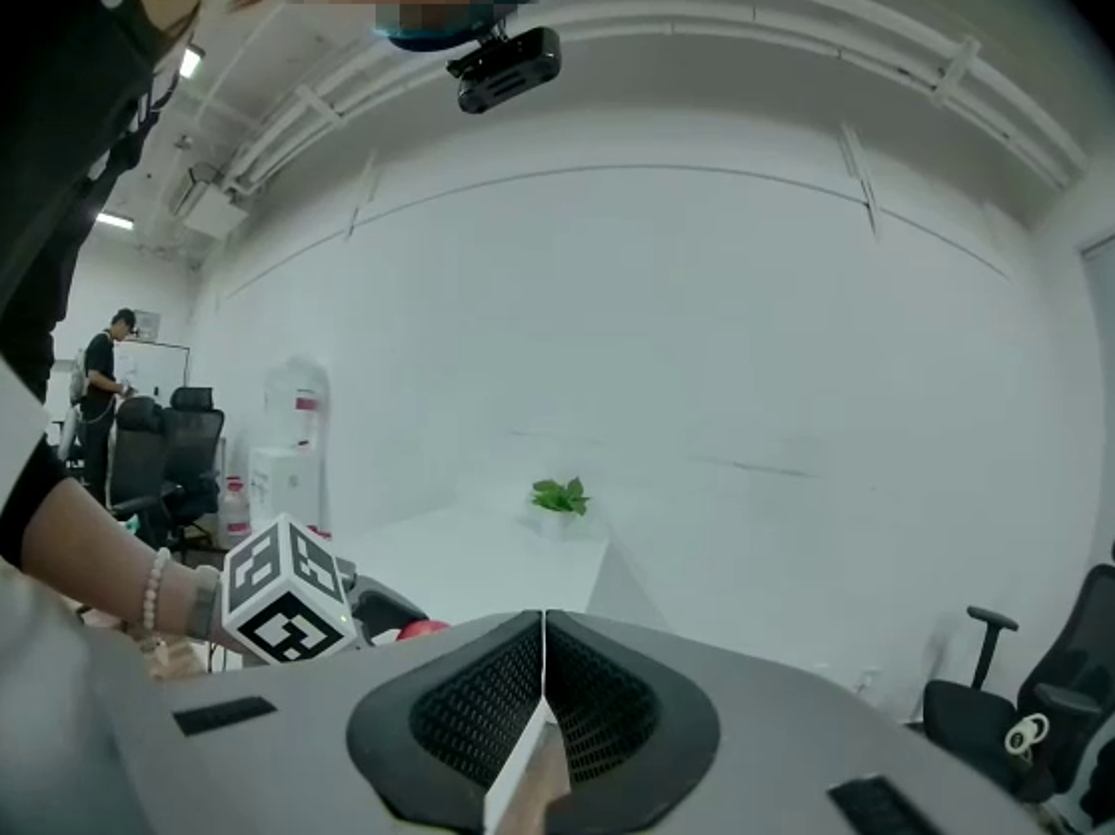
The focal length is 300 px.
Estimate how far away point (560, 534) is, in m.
0.900
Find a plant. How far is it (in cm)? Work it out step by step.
Pixel: (554, 496)
Edge pixels: (535, 491), (588, 497)
Size in the image = sqrt((588 - 535)**2 + (497 - 491)**2) = 53 px
Real size ~ 16.5 cm
Depth = focal length * real size / size in the image = 300 * 16.5 / 53 = 93.4 cm
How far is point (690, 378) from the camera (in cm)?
86.9
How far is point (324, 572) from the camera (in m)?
0.185
